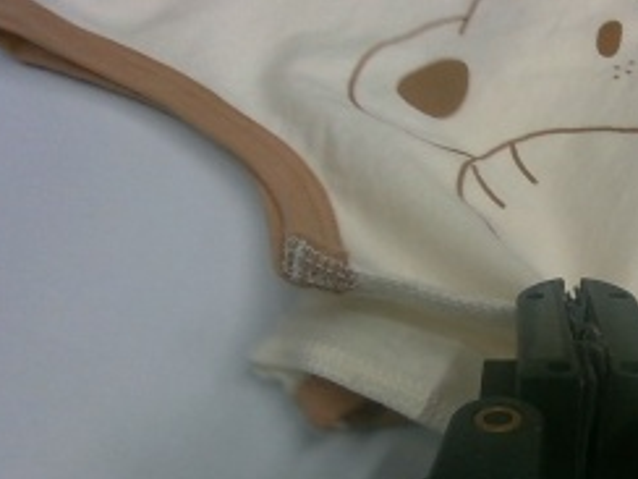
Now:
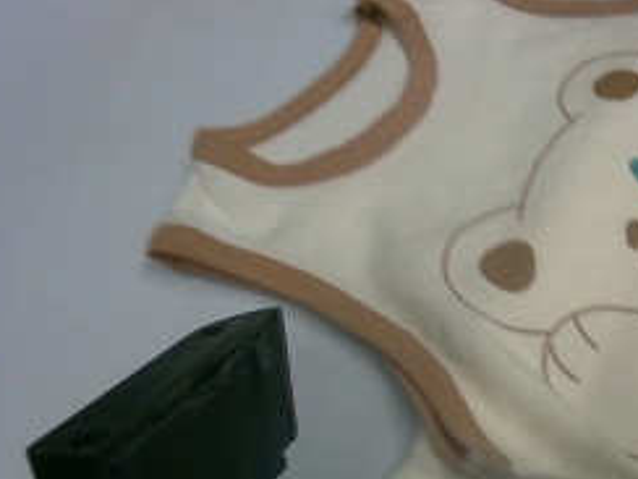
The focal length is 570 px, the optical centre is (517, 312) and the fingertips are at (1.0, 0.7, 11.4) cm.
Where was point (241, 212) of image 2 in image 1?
[108, 0]
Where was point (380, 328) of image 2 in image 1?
[249, 135]
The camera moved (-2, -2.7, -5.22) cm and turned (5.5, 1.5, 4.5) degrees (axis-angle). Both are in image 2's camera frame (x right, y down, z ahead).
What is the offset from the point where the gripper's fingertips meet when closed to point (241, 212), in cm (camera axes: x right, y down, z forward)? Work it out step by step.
In image 1: (108, 0)
Lens distortion: small
With the camera's turn undone = (108, 0) rotated by (-5.5, -1.5, -4.5) degrees = (83, 95)
Shift in x = 83 − 241 = -158 px
Pixels from centre = 83 − 517 = -434 px
Depth = (focal length × move right − pixels from centre × move ahead) / shift = (570 × (-2) − (-434) × (-5.22)) / (-158) = (-1140 − 2265.48) / (-158) = -3405.48 / (-158) = 21.6 cm
Right of the camera = (x − centre x) × depth / focal length = (241 − 517) × 21.6 / 570 = -10.5 cm
Down from the camera = (y − centre y) × depth / focal length = (212 − 312) × 21.6 / 570 = -3.8 cm
Offset = (right, down, depth) − fingertips = (-10.5, -3.8, 21.6) − (1.0, 0.7, 11.4) = (-11.5, -4.5, 10.2) cm
Is that point where the fingertips would close? no
